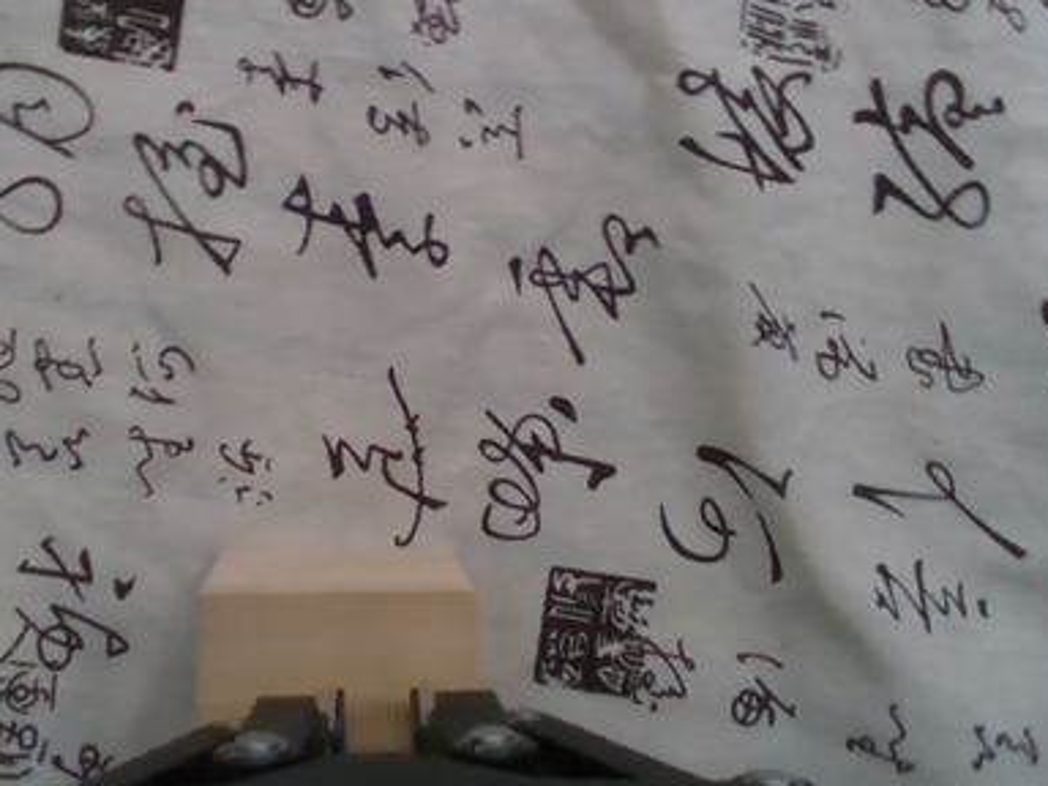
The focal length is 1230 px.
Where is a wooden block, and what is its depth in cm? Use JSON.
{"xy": [337, 618], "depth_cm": 26.6}
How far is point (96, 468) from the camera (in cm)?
31.9
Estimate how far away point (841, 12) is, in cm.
32.5
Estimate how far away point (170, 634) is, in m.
0.322
